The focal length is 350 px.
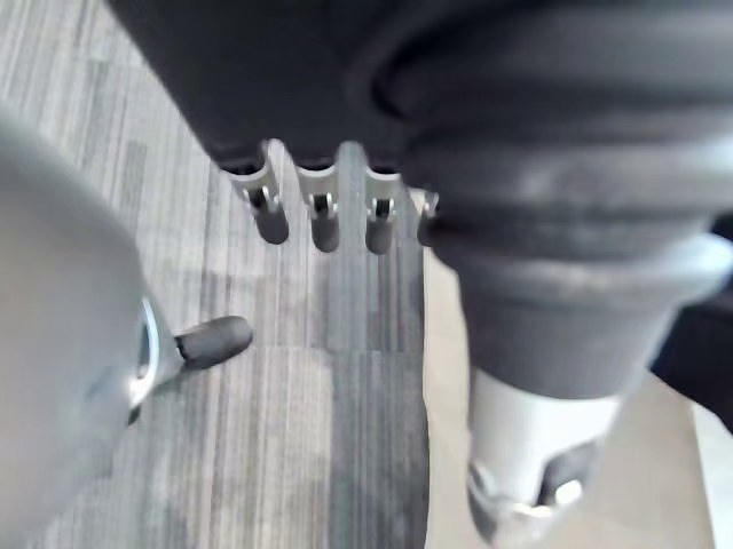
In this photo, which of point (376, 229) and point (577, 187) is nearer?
point (577, 187)

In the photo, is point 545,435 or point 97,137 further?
point 97,137

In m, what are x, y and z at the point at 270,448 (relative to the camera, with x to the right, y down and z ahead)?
(-0.163, 0.256, 0.542)

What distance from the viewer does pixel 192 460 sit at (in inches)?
20.12

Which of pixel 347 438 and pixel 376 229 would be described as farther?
pixel 347 438

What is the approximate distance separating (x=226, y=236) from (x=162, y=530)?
1.447 feet

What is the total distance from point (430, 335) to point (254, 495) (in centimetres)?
37.8

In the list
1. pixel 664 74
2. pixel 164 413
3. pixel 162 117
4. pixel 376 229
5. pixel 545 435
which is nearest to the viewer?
pixel 664 74

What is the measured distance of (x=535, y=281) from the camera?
5.1cm

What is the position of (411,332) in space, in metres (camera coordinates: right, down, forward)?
(0.067, 0.087, 0.643)

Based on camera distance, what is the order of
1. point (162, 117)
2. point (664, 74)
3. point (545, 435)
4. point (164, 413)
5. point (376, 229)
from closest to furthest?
1. point (664, 74)
2. point (545, 435)
3. point (376, 229)
4. point (164, 413)
5. point (162, 117)

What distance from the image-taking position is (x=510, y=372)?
60mm

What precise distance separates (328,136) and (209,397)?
0.557 metres

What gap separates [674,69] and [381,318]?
602mm

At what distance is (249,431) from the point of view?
539mm

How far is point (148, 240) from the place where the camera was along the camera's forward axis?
0.551 meters

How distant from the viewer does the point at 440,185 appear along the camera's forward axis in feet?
0.179

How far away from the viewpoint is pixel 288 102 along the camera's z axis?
0.069 metres

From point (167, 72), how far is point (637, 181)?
8.2cm

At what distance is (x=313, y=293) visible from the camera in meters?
0.608

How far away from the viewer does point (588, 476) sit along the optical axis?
6.5 centimetres

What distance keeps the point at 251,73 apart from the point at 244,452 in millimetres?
580

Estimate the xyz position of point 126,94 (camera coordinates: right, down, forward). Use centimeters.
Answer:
(-42.3, -32.5, 58.9)
